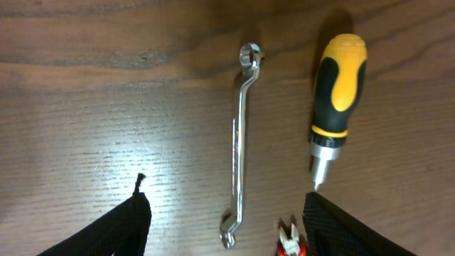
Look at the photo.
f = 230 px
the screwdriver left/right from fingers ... Right 2.8 inches.
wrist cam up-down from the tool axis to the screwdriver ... Up 1.4 inches.
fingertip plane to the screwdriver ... 2.8 inches.
